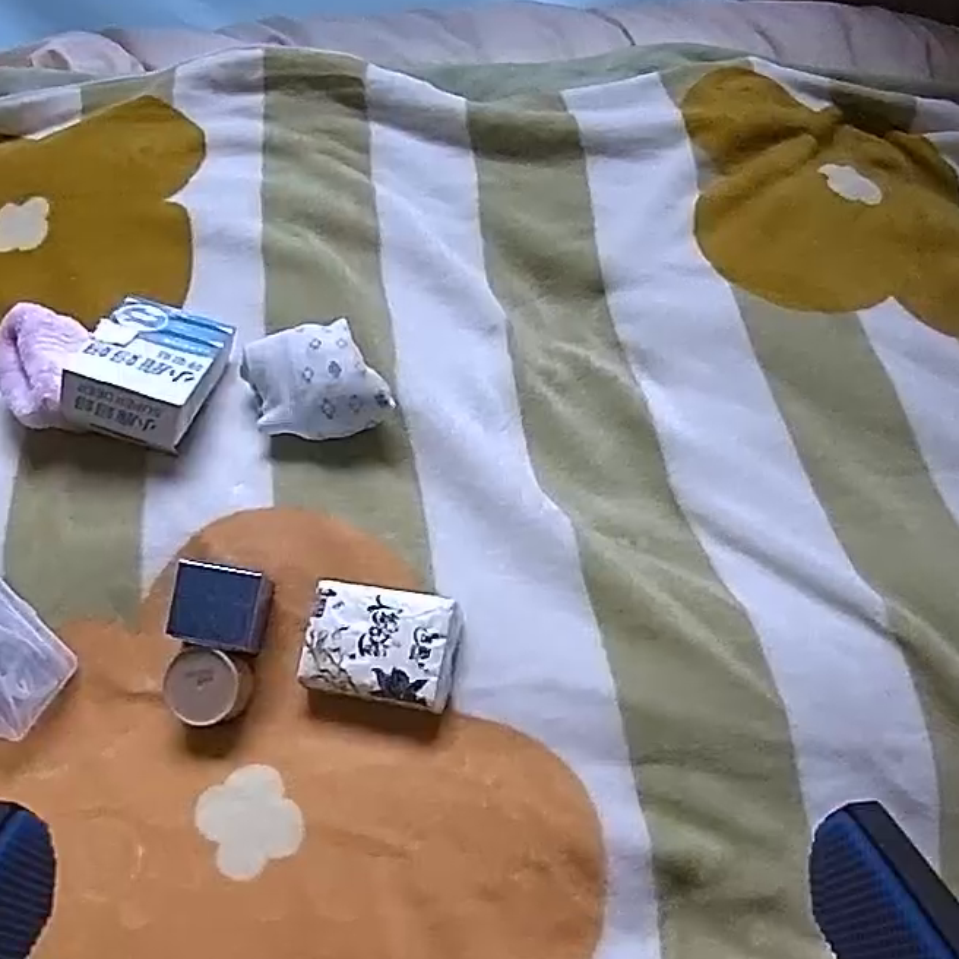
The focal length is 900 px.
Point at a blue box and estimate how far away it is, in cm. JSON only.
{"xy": [220, 605], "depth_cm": 37.1}
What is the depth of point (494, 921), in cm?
32.8
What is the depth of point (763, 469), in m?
0.435
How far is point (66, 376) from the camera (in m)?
0.407
